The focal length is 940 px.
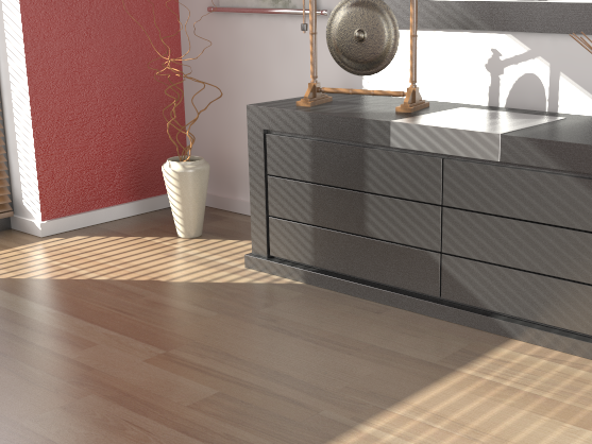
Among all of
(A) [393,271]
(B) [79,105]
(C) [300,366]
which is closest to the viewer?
(C) [300,366]

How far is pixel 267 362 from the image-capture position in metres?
2.66

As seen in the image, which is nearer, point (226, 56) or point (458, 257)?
point (458, 257)

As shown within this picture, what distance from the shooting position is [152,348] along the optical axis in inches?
110

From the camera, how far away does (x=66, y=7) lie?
396 centimetres

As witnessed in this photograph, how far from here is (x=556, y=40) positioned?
3113mm

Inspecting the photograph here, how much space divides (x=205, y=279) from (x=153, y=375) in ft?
2.75

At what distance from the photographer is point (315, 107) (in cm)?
329

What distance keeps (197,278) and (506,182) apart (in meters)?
1.24

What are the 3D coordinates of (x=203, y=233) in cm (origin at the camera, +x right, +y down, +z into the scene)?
(-39, 5, 403)

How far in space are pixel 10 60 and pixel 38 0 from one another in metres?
0.27

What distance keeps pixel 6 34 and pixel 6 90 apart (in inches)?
9.2

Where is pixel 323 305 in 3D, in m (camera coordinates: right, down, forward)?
(0.09, 0.28, 3.11)

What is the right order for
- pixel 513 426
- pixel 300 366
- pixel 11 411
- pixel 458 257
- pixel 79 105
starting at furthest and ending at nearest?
pixel 79 105 → pixel 458 257 → pixel 300 366 → pixel 11 411 → pixel 513 426

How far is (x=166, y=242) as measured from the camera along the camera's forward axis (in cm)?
390

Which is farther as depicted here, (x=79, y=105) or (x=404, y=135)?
(x=79, y=105)

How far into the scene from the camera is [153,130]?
4.38 m

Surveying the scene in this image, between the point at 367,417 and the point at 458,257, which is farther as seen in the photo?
the point at 458,257

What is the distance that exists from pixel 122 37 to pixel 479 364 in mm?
2352

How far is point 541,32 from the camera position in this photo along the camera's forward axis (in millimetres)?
3124

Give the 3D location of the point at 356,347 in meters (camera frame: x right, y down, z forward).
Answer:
(0.18, 0.37, 2.74)

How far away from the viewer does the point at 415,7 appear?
3.13 metres

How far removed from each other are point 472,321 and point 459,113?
707 mm
